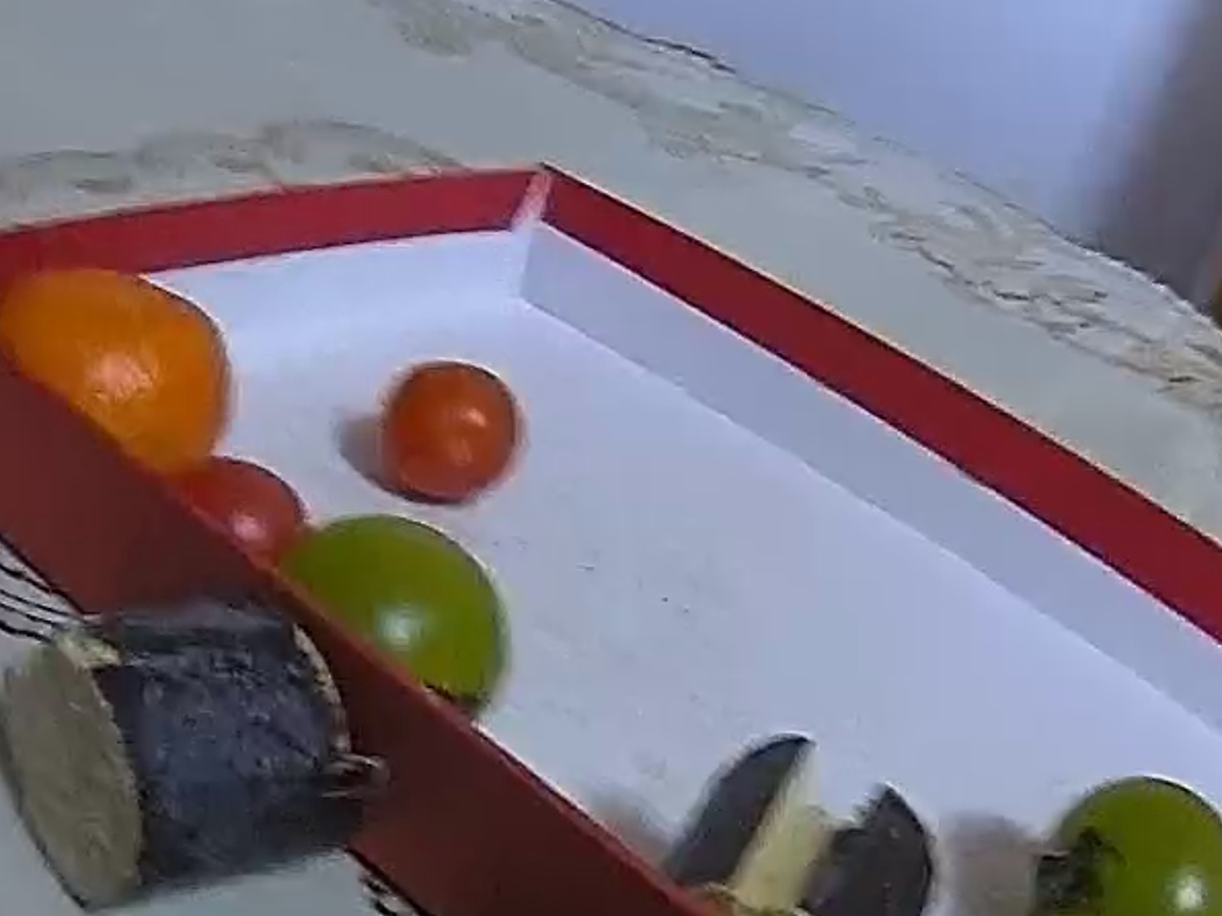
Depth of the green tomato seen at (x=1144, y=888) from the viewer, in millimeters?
212 millimeters

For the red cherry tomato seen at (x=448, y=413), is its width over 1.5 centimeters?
Yep

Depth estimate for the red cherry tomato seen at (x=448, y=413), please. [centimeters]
27.6 centimeters

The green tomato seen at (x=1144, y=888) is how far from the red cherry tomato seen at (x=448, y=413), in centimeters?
14.6 centimeters

